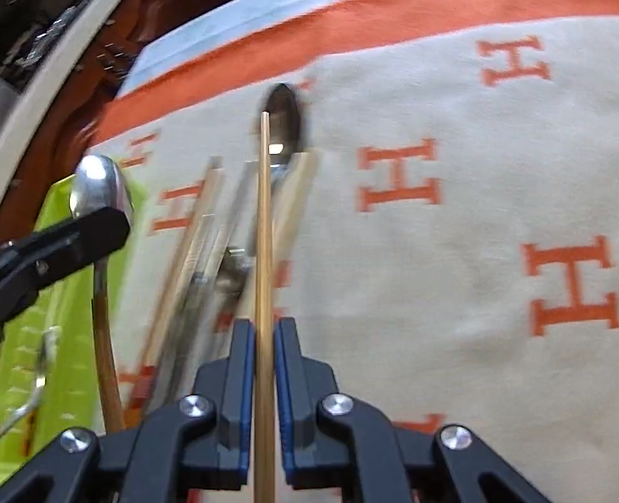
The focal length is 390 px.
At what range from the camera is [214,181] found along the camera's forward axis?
282 mm

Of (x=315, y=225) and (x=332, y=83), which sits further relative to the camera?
(x=332, y=83)

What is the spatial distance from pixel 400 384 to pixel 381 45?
0.238m

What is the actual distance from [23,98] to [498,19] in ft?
2.048

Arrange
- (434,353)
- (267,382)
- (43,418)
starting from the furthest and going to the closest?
(43,418)
(434,353)
(267,382)

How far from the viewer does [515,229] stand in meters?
0.172

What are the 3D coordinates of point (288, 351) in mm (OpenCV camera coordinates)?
(-6, 28, 106)

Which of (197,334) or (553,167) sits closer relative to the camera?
(553,167)

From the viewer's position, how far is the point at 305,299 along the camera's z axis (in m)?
0.209

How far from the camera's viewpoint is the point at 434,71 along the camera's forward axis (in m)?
0.231

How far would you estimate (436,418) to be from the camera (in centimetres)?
15.5

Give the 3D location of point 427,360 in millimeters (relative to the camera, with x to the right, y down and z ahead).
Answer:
(55, 50, 168)

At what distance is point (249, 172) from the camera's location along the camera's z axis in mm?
268

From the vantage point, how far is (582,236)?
6.05 inches

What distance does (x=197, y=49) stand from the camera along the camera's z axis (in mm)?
407

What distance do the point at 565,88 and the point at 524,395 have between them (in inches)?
6.90

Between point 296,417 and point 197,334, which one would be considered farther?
point 197,334

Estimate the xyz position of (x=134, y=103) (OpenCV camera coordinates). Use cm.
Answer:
(-21.4, -18.3, 41.6)

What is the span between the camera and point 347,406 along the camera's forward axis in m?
0.083

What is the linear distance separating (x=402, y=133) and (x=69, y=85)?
56.6 centimetres

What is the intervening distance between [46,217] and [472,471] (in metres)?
0.398

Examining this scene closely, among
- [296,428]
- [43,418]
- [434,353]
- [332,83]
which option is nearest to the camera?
[296,428]

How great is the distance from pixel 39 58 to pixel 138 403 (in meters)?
0.678
